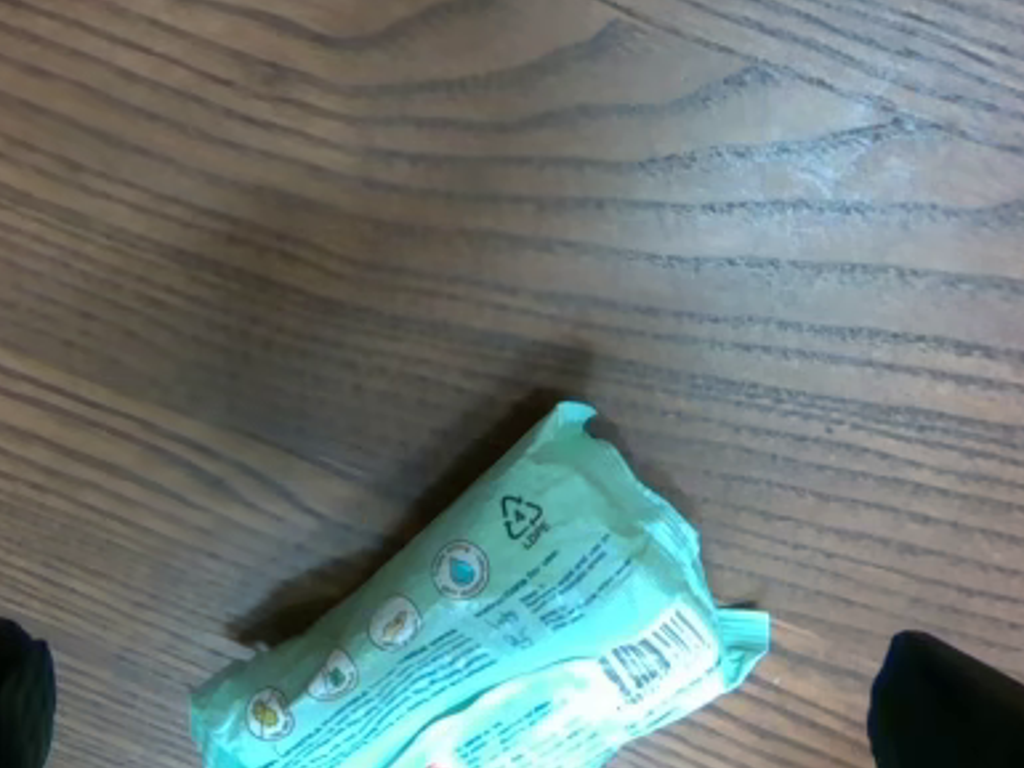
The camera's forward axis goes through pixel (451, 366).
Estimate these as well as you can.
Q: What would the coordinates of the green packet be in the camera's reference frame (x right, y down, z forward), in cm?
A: [1.8, 6.1, 19.3]
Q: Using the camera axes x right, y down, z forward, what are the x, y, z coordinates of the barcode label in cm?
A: [4.9, 6.6, 19.7]
